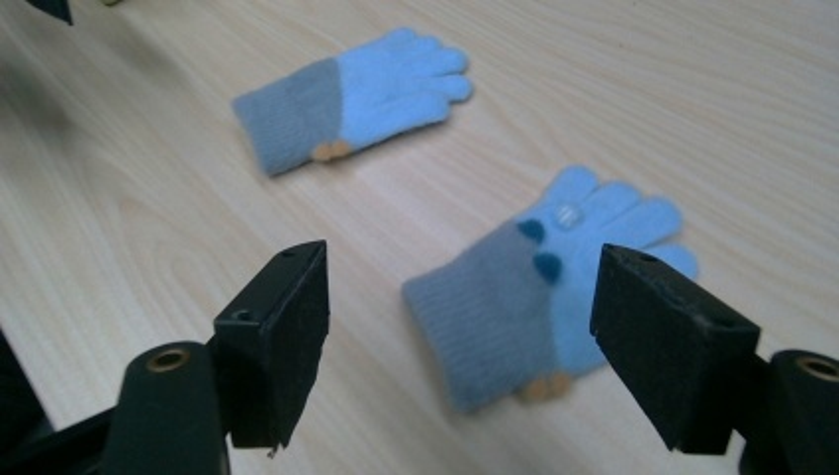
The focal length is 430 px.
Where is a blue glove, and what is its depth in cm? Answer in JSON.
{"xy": [376, 92], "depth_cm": 24.3}
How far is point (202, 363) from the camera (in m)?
0.062
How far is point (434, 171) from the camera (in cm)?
22.8
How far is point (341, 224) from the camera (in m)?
0.213
